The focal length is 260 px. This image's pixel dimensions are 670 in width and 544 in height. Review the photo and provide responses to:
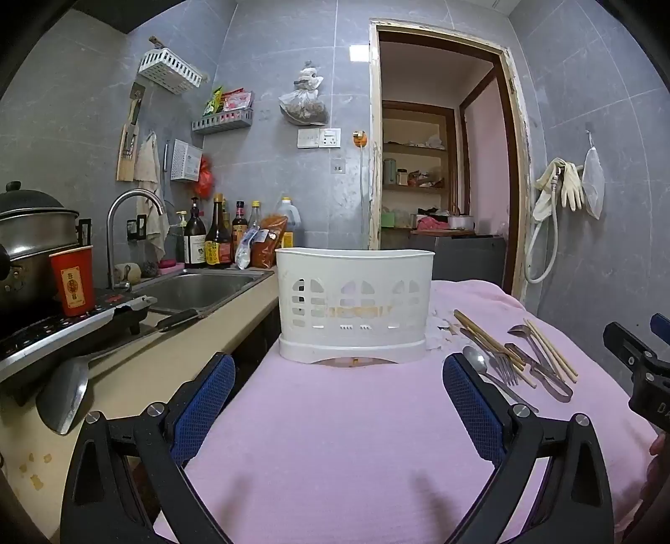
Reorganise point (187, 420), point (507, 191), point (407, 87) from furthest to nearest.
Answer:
point (407, 87)
point (507, 191)
point (187, 420)

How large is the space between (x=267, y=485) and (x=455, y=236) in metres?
1.451

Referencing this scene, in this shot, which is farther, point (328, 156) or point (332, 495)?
point (328, 156)

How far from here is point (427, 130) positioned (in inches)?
80.13

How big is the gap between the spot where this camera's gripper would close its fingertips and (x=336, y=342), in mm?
158

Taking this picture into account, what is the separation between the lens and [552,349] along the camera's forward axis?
270mm

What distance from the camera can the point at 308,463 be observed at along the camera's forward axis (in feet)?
0.481

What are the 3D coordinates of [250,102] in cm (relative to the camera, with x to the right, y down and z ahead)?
(-36.6, -76.9, 85.5)

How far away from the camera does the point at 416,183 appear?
2127 mm

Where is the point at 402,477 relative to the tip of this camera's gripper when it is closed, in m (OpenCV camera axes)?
(0.045, 0.097, 0.002)

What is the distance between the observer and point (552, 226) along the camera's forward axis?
82.5 cm

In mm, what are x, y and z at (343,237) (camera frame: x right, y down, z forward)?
(26, -175, 991)

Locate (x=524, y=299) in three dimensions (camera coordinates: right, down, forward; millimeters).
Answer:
(881, 81, 966)

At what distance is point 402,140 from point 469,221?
1077 mm

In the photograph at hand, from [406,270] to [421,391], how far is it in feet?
0.423

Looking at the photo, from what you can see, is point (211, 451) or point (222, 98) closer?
point (211, 451)

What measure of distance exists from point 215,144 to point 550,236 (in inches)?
61.70

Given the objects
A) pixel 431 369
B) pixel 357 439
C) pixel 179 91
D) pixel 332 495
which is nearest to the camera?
pixel 332 495

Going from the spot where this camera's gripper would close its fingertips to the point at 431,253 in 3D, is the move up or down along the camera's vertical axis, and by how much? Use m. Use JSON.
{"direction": "up", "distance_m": 0.067}

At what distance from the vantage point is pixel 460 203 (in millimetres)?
2003

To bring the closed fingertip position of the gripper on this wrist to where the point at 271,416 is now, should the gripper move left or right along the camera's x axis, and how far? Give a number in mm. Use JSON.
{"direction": "left", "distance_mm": 56}

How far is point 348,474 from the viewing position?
0.452 ft

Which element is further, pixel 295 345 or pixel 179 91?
pixel 179 91

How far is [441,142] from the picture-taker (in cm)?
200.3

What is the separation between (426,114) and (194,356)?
254.1 cm

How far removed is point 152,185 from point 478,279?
1.621 meters

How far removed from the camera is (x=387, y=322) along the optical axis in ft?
0.921
